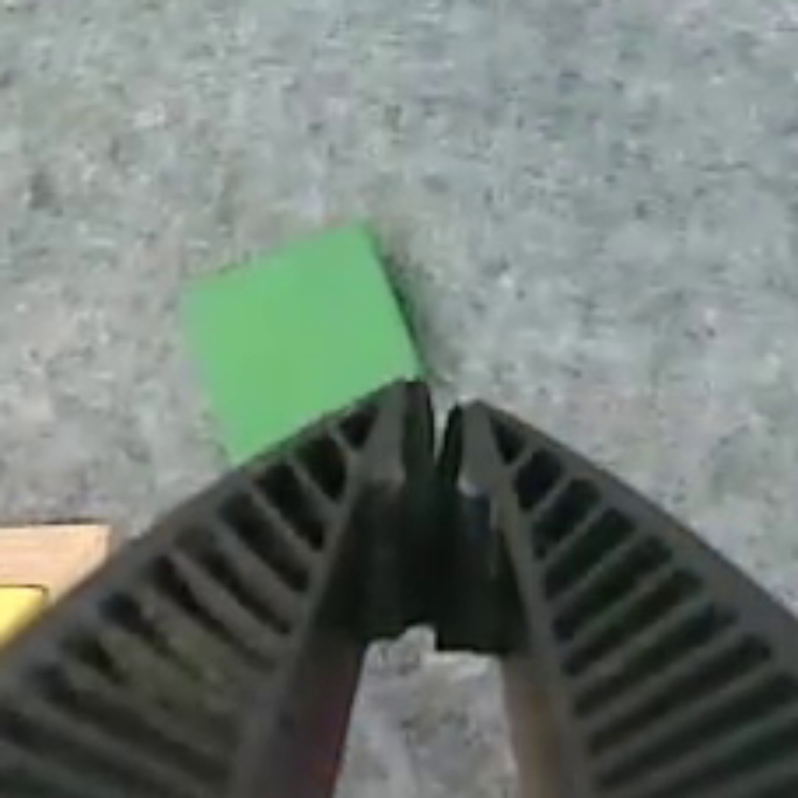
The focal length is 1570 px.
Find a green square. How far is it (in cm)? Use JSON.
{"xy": [299, 334], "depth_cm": 27.6}
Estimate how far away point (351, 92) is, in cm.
30.6
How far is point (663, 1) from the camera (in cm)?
30.7
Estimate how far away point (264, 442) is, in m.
0.268
